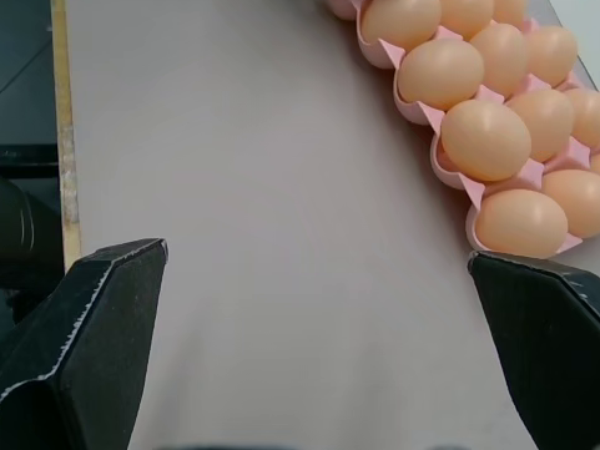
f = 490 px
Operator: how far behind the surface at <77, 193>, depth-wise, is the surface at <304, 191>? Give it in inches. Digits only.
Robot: 1.4
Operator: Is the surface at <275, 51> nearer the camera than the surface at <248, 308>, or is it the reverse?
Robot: surface at <248, 308>
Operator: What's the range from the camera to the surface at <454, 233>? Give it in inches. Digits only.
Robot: 10.9
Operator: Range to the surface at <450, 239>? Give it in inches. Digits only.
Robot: 10.8
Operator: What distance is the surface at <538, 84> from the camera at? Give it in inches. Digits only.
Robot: 11.9
